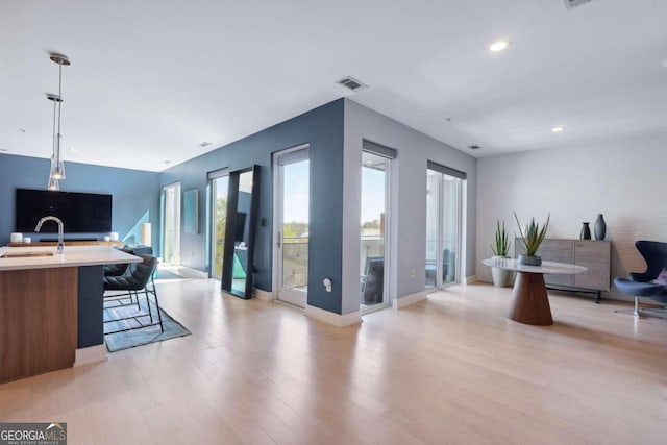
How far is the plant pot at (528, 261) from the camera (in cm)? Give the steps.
Opposite edges: (517, 259), (541, 261)
Real size ~ 30.3 cm
Size in pixels = sqrt((541 - 517)**2 + (261 - 259)**2) = 24 px
Focal length ~ 300 px
Depth = focal length * real size / size in pixels = 300 * 30.3 / 24 = 378.8 cm
